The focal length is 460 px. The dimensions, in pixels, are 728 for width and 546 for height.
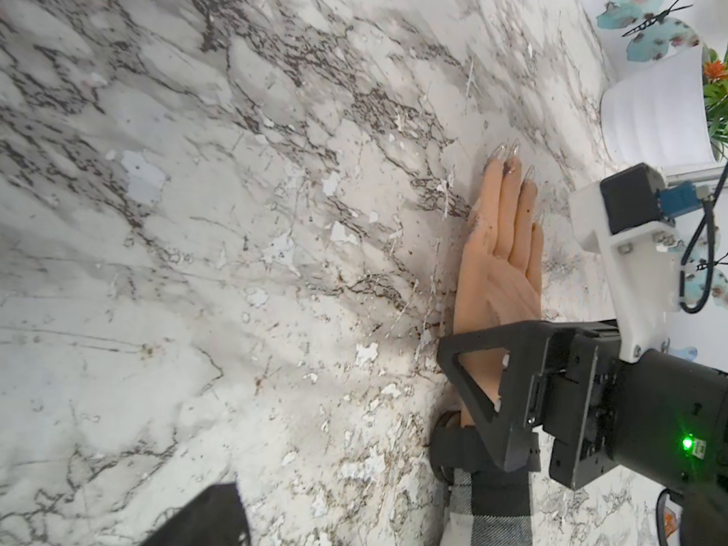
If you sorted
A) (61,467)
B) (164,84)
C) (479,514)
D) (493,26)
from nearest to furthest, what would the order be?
(61,467)
(164,84)
(479,514)
(493,26)

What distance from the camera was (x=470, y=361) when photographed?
0.232m

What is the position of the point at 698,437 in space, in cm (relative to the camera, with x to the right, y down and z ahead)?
(12.4, 5.8, 15.3)

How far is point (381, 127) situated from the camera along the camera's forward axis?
0.266 metres

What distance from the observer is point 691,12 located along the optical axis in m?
0.482

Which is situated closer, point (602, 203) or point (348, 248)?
point (602, 203)

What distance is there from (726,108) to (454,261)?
408mm

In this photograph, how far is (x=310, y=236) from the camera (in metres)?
0.232

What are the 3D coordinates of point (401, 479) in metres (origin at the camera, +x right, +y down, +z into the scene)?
(0.024, 0.109, 0.268)

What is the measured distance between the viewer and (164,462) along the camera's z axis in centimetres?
18.8

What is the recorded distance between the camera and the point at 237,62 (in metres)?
0.209

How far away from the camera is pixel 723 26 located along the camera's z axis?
48.7 cm

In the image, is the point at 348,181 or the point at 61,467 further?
the point at 348,181

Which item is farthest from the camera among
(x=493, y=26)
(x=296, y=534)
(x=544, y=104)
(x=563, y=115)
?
(x=563, y=115)

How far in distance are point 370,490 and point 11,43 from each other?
225 mm

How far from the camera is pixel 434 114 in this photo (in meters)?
0.300

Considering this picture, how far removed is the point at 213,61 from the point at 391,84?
107 mm

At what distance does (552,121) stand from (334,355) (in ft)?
1.091

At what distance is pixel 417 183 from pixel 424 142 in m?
0.027

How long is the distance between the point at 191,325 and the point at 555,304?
32.7cm

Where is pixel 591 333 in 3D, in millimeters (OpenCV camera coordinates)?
(100, 25, 189)

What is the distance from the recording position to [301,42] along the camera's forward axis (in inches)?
9.10

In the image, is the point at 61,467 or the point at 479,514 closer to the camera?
the point at 61,467
